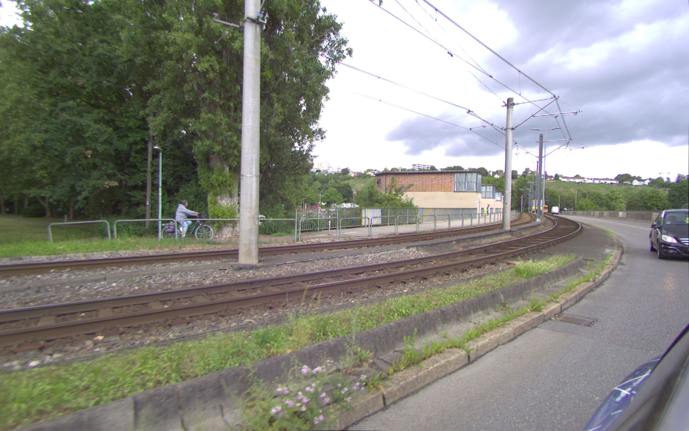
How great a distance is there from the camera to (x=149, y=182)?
1798 centimetres

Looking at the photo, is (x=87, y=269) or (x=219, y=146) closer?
(x=87, y=269)

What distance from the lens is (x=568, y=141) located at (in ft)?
91.2

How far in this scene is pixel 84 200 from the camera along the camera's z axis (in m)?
17.3

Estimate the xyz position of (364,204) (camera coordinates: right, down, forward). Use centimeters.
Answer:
(182, -50, 2668)

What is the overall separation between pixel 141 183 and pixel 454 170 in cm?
3540

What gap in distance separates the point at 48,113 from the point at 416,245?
64.2 ft

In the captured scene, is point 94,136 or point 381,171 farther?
point 381,171

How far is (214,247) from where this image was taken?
38.6ft

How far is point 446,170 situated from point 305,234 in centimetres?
3137

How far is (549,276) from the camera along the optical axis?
22.0ft

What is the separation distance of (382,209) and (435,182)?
77.8ft

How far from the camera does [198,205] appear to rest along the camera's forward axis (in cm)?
1753

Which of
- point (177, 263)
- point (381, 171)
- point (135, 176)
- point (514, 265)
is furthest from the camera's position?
point (381, 171)

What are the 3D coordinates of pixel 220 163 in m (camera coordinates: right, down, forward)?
(-5.16, -1.96, 15.32)

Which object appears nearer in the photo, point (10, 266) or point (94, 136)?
point (10, 266)

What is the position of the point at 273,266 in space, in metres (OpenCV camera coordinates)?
(-1.51, 1.20, 8.05)

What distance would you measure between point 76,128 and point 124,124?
1.98 meters

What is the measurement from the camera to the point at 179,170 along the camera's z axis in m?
19.1

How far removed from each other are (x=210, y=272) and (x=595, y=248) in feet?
41.1

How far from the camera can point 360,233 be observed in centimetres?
1751

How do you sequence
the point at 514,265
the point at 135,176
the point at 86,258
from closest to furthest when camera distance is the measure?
the point at 514,265, the point at 86,258, the point at 135,176

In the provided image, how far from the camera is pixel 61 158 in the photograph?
16432 millimetres
